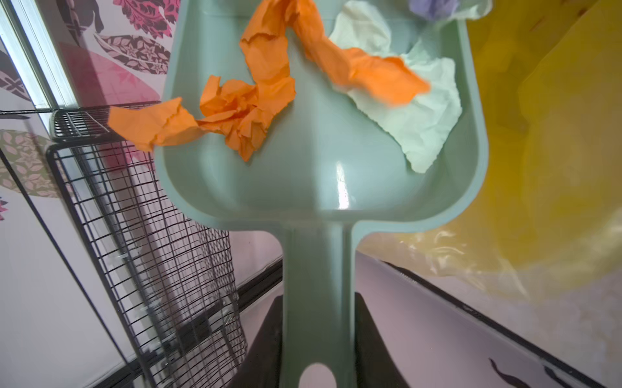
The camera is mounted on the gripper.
1. to point at the teal dustpan at (329, 185) how must the gripper move in left right and up down
Use centimetres. Format: JSON Positive means left and up.
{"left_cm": -1.1, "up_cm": 3.2}
2. What depth does the camera see the teal dustpan at (329, 185) at, in centimetres? Format: JSON
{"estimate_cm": 12.4}
